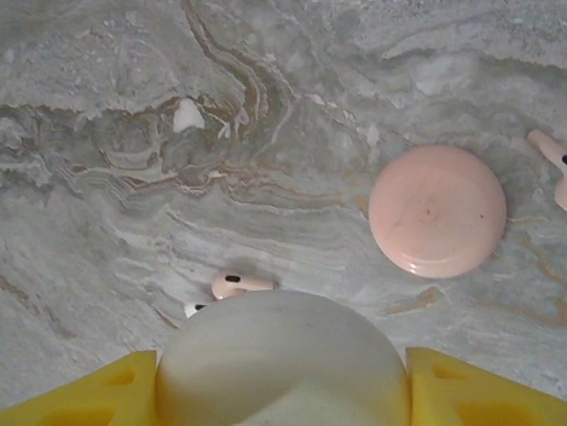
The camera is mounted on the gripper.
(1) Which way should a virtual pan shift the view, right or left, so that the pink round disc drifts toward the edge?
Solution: Left
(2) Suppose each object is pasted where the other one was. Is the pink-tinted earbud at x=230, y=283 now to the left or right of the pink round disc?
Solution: Right
